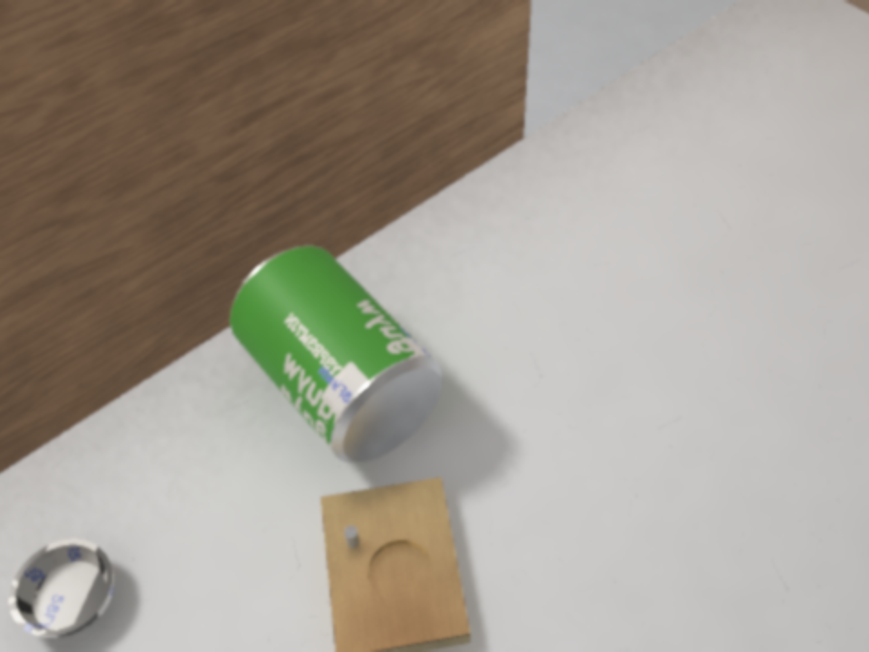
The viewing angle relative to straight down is 37 degrees.
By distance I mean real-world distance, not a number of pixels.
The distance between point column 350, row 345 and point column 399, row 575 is 12 cm.
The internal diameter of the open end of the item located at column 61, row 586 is 4 cm.
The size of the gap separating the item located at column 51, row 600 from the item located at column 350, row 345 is 12 cm.
